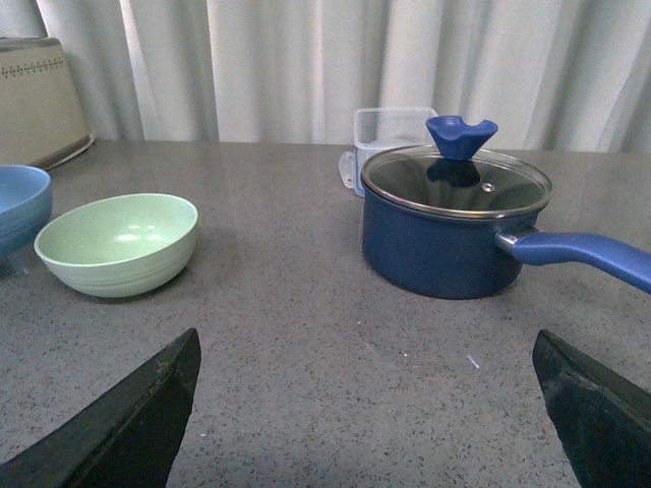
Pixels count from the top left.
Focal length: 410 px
How far from the spot at <261, 265> is the spot at <282, 370>? Give it in mm.
142 millimeters
What distance is the spot at <235, 114> from the camera at? Give it in mm.
755 millimeters
How far away from the viewer does the green bowl @ <117, 244> sit? Give it in mm.
414 millimeters
Find which of the spot at <261, 265> and the spot at <490, 102> lies farther from the camera.
The spot at <490, 102>
